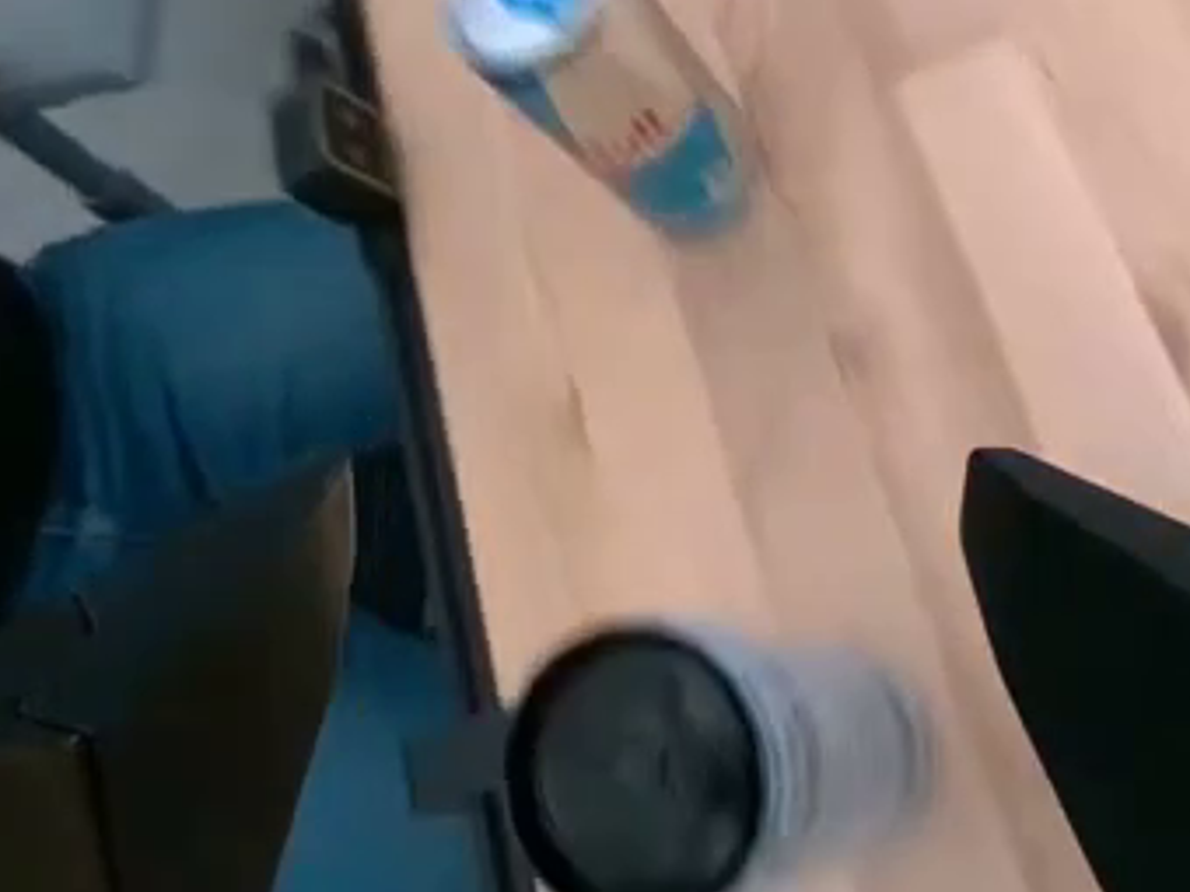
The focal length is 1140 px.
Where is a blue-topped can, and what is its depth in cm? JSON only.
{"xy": [568, 40], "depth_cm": 30.3}
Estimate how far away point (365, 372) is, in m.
0.761
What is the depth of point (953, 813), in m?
0.323
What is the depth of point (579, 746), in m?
0.220
